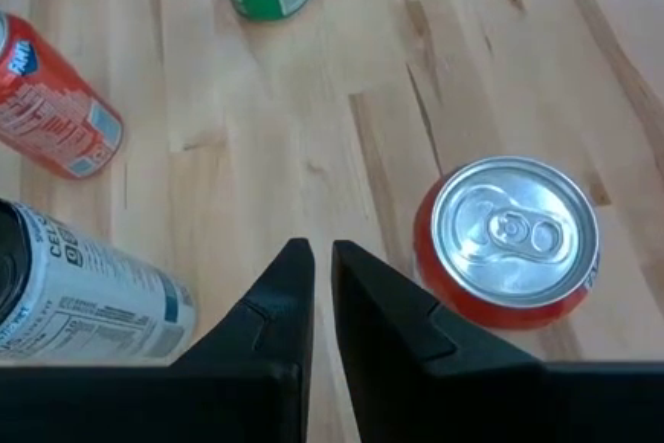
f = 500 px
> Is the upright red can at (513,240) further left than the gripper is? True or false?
False.
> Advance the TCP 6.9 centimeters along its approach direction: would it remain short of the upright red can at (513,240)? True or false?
False.
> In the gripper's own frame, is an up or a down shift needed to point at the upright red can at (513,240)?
Down.
